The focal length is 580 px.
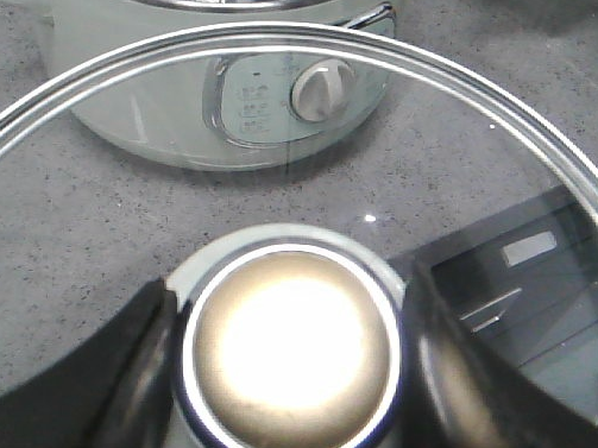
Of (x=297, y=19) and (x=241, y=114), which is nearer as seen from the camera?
(x=297, y=19)

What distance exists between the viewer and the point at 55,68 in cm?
35.0

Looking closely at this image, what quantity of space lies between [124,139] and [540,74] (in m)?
0.338

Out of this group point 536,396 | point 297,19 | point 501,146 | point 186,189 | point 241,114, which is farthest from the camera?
point 501,146

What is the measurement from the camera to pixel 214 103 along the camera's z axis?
1.027ft

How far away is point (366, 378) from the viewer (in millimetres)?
105

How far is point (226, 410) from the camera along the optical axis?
0.101 metres

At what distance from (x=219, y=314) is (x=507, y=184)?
34.3 centimetres

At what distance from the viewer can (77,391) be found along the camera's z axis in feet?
0.257

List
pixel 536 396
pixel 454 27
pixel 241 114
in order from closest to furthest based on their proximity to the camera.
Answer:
pixel 536 396
pixel 241 114
pixel 454 27

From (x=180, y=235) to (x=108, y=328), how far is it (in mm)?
264

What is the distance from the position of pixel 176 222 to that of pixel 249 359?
266 mm

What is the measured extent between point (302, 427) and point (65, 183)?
0.317 m

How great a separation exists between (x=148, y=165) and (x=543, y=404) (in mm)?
342

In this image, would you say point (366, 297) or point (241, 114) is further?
point (241, 114)

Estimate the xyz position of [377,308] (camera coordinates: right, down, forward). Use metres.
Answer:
(0.015, 0.016, 0.111)

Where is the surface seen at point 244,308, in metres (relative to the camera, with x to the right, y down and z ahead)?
(-0.010, 0.016, 0.110)

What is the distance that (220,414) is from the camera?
3.99 inches

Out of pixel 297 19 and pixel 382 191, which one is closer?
pixel 297 19

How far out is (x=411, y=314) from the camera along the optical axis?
0.111 m

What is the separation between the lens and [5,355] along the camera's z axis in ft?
1.001

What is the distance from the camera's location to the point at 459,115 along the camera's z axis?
44.5cm

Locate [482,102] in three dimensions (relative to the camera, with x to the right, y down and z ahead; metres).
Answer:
(0.056, -0.037, 0.176)
